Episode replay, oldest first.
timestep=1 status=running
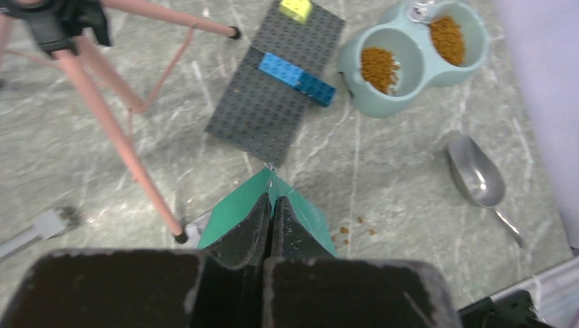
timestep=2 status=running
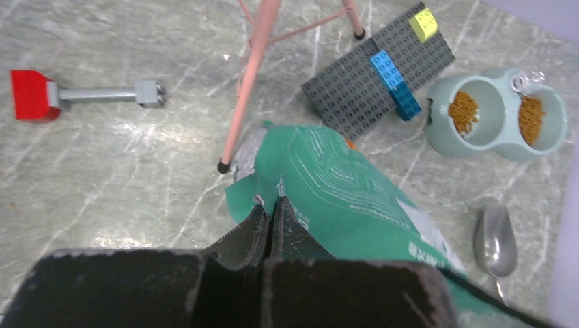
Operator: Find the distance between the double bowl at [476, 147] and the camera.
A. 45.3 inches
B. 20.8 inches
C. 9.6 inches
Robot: B. 20.8 inches
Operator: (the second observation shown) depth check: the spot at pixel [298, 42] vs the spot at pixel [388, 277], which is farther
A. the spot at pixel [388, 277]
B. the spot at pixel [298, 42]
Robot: B. the spot at pixel [298, 42]
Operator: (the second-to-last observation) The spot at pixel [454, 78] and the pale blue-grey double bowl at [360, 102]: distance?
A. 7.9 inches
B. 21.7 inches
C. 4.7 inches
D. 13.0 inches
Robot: A. 7.9 inches
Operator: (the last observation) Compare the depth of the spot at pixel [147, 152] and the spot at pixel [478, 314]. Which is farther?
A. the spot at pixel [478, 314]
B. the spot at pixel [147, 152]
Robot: B. the spot at pixel [147, 152]
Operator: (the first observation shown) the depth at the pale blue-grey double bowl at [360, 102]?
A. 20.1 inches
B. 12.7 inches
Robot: A. 20.1 inches
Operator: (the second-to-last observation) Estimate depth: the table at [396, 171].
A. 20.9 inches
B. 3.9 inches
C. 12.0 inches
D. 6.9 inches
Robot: A. 20.9 inches
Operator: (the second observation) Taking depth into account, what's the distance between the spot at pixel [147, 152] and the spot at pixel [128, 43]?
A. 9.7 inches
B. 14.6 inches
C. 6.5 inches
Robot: C. 6.5 inches
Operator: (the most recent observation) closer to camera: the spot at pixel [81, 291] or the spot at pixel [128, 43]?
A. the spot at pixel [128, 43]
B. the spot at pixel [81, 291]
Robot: B. the spot at pixel [81, 291]
